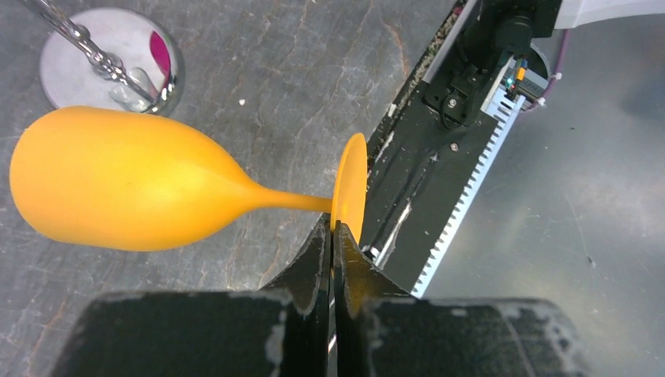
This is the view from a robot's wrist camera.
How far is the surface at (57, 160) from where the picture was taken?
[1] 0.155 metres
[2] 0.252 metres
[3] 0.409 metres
1
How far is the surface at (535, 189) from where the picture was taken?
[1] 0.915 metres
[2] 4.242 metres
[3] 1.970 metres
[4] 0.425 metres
4
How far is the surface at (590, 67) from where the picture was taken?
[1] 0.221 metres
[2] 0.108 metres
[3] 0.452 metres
3
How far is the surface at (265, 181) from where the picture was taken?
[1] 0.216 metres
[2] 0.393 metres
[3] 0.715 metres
2
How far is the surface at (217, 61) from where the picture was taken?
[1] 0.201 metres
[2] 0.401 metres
2
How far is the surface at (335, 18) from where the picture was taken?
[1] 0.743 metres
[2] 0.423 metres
2
